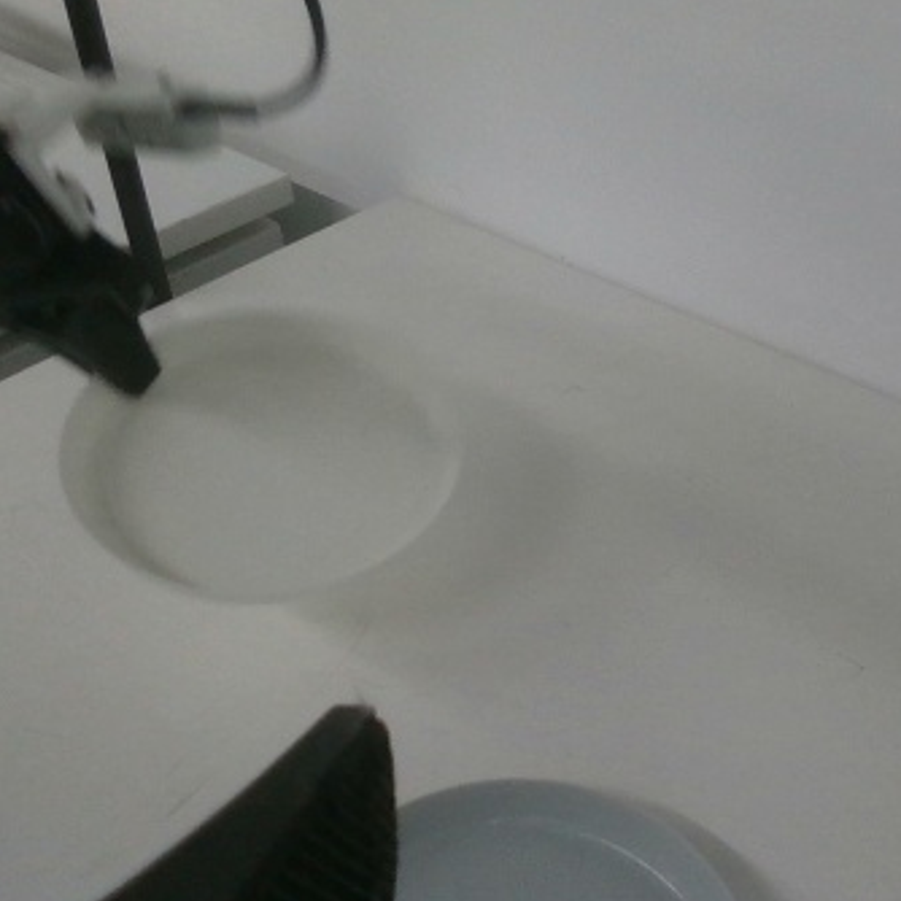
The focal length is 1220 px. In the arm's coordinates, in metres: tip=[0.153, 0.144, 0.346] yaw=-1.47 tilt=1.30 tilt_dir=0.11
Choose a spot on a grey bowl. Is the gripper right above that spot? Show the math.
Grey bowl: at (546, 869)
Going straight down, the gripper lands: below the image
Gap right in the image ≈ -0.035 m
Gap up in the image ≈ 0.226 m
Image right, in the arm's axes = (cos(yaw), sin(yaw)) = (cos(-1.47), sin(-1.47)) = (0.101, -0.995)
Image up, in the arm's axes = (-sin(yaw), cos(yaw)) = (0.995, 0.101)
Move = gap right * image right + gap up * image up = -0.035 * (0.101, -0.995) + 0.226 * (0.995, 0.101) = (0.221, 0.058) m
Goal = tip + move = (0.153, 0.144) + (0.221, 0.058) = (0.374, 0.202) m
Length of the move = sqrt(0.221^2 + 0.058^2) = 0.228 m
Lined up (within 0.02 m)? 0.228 >= 0.02, so no
